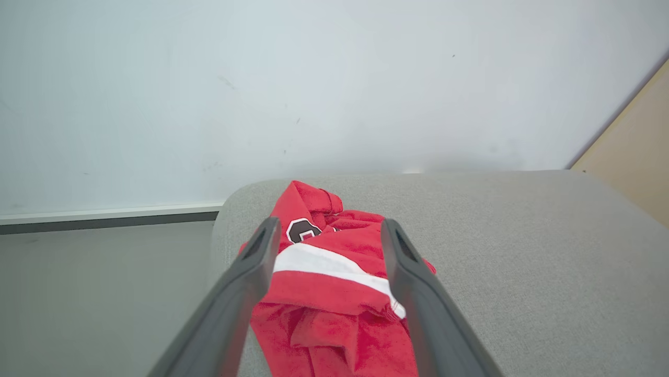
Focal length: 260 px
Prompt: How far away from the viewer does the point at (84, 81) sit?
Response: 47.2 centimeters

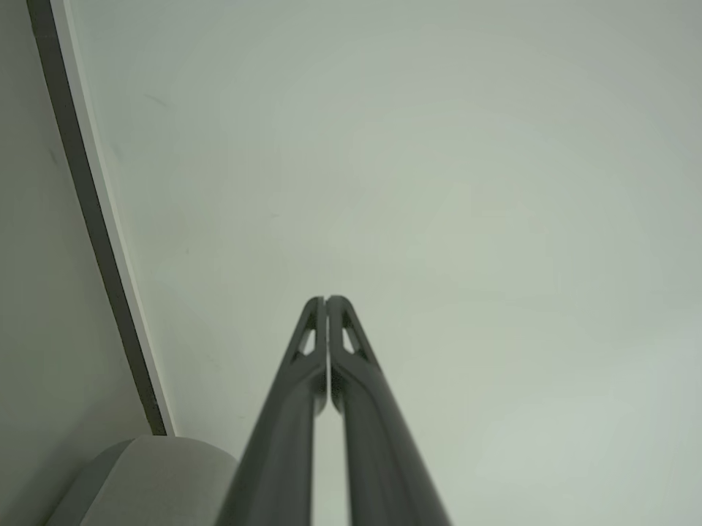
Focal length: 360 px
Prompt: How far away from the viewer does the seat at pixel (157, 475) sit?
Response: 58.9 centimeters

